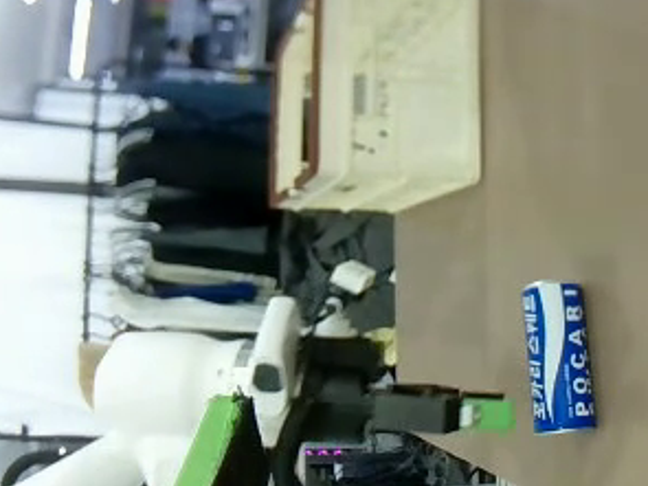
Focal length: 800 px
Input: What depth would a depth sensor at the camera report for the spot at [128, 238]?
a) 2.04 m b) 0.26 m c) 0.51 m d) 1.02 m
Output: a
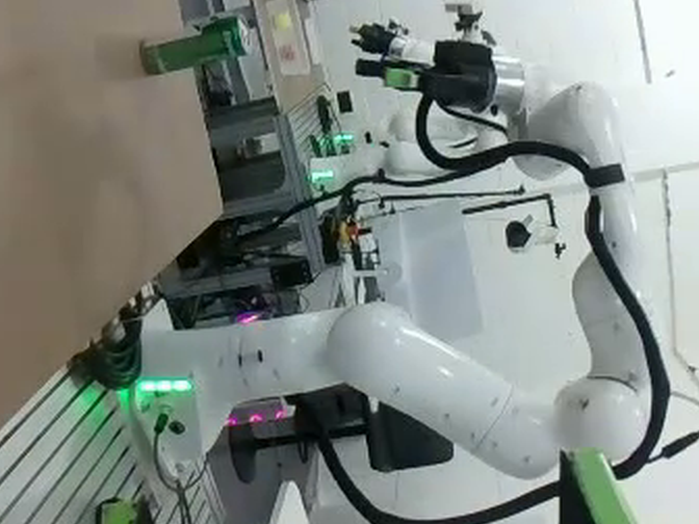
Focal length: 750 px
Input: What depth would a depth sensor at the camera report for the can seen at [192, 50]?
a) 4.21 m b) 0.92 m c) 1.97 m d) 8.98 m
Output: b
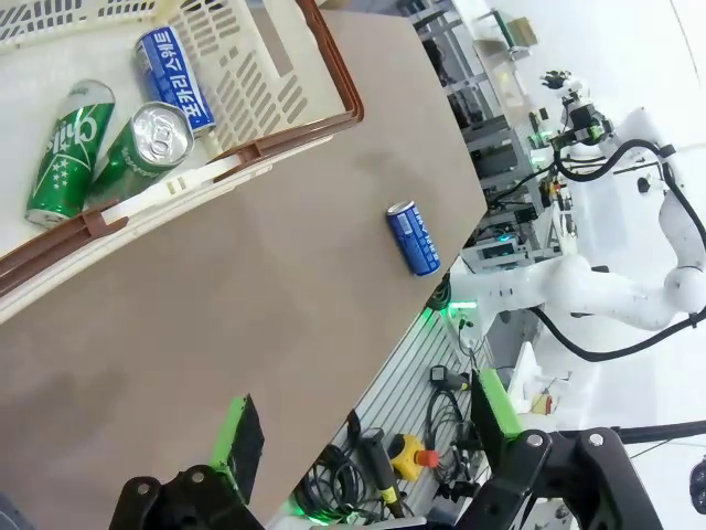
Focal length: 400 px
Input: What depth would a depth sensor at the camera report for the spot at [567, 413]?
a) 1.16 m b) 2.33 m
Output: a
